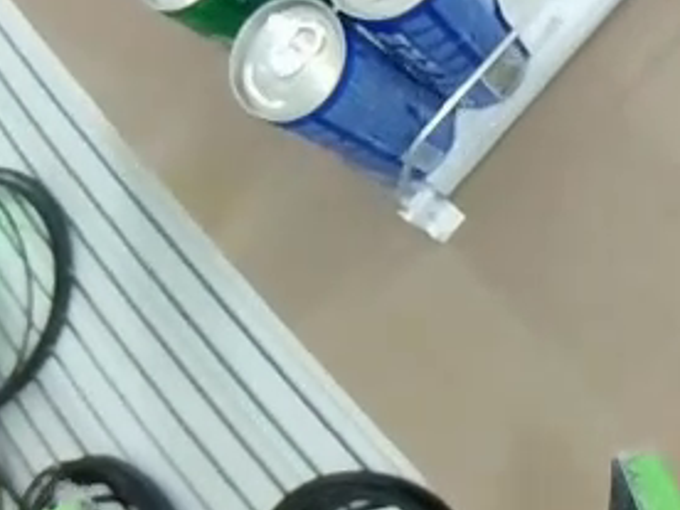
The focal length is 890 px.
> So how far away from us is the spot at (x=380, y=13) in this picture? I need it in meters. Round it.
approx. 0.33 m
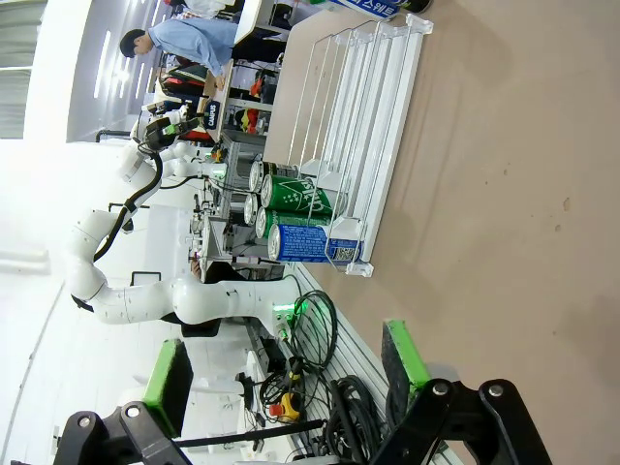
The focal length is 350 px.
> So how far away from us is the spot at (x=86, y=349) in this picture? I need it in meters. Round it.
approx. 2.91 m
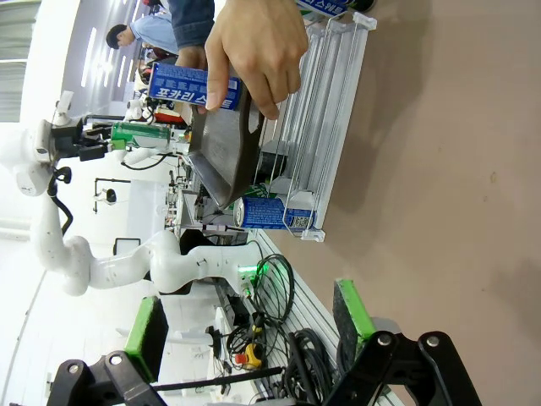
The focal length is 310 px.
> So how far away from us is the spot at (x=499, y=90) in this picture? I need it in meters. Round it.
approx. 0.23 m
